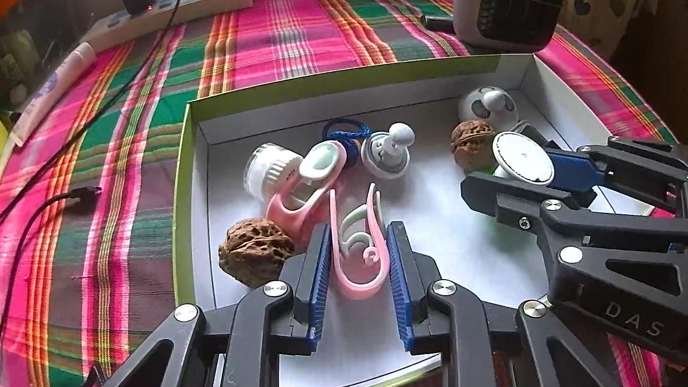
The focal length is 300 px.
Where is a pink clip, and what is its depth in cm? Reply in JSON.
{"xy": [304, 189], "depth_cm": 12.6}
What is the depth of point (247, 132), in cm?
16.6
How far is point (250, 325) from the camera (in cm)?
6.2
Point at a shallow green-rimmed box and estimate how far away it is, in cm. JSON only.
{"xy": [338, 78], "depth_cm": 16.2}
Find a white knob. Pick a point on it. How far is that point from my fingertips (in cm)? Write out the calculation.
Where the fingertips would meet: at (357, 232), depth ≈ 13.1 cm
White knob: at (386, 151), depth ≈ 14.2 cm
Forward = object depth - fingertip depth = 14.2 - 13.1 = 1.1 cm
Right of the fingertips ≈ 1.4 cm
Down from the fingertips ≈ -3.6 cm
Total distance = √(forward² + right² + down²) = √(1.1² + 1.4² + (-3.6)²) = 4.0 cm
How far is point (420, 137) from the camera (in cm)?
17.6
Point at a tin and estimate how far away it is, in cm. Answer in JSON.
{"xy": [522, 157], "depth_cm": 12.0}
